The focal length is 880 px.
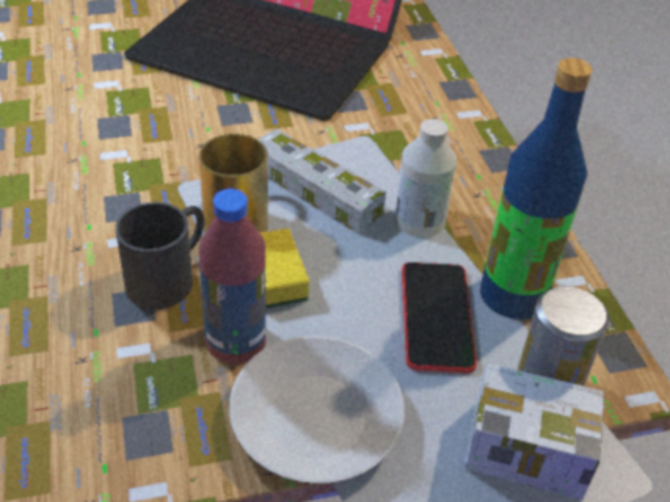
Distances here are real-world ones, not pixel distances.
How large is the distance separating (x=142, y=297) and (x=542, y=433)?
43.3 cm

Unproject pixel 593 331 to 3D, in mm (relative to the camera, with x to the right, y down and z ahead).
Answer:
(233, 72, 806)

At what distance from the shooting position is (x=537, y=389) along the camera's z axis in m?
0.827

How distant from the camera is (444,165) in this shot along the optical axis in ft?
3.252

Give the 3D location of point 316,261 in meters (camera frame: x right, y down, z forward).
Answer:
(-0.022, 0.011, 1.022)

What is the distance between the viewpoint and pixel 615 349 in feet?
3.124

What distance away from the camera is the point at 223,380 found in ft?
2.942

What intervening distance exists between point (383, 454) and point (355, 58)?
2.235ft

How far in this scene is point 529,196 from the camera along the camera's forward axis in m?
0.857

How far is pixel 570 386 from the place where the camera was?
832 millimetres

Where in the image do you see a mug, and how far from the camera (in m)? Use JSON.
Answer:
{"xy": [157, 267], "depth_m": 0.913}

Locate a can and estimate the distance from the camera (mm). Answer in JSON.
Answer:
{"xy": [564, 334], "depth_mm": 805}

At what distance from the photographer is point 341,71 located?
4.210 feet

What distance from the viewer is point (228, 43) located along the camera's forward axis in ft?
4.337

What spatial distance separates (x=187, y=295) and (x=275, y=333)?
0.363 ft

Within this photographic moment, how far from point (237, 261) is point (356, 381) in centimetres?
18.4
